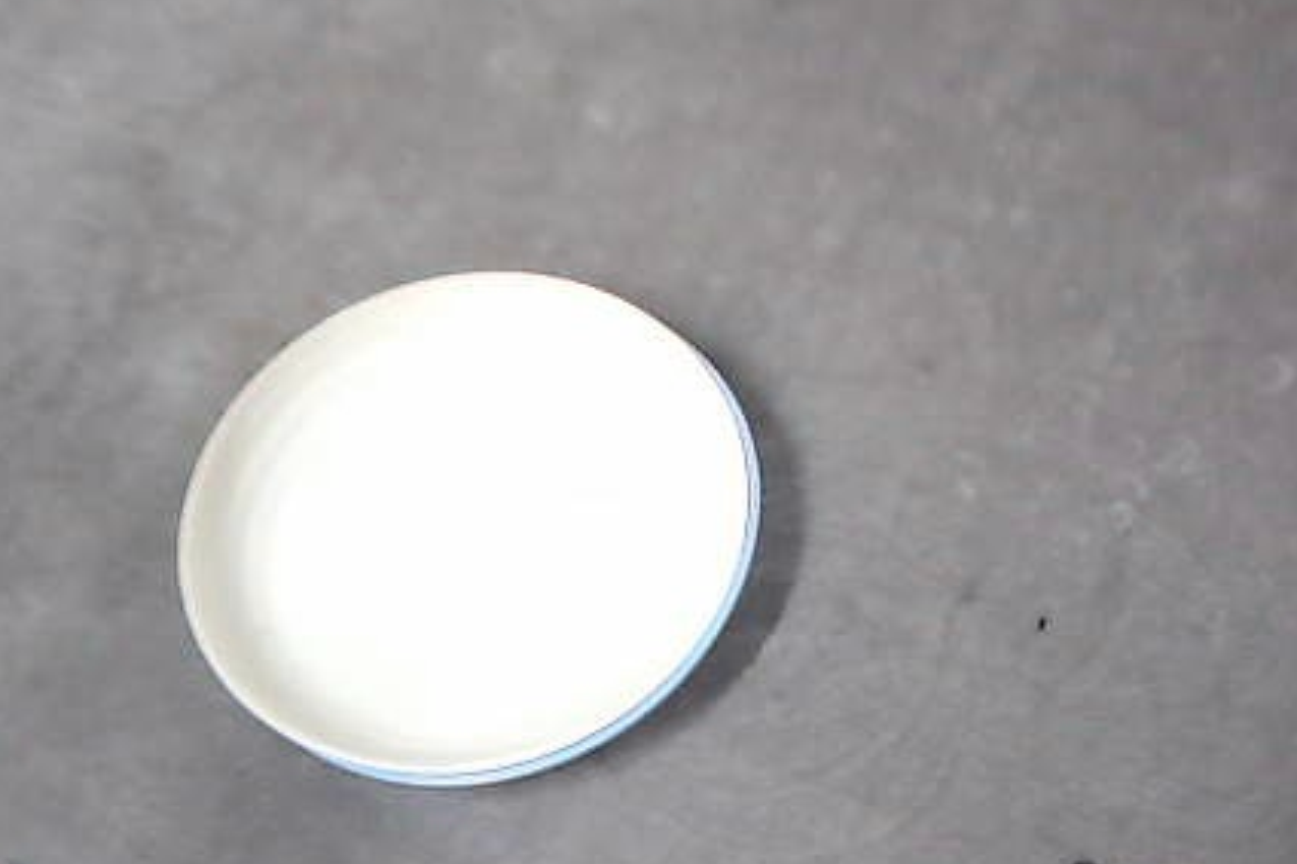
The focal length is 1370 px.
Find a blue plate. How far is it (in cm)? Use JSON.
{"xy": [737, 502], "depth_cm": 46.5}
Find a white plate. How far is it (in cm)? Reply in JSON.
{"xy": [465, 523], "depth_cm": 50.1}
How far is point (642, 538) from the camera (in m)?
0.475
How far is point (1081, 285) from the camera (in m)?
0.491
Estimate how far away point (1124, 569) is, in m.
0.438
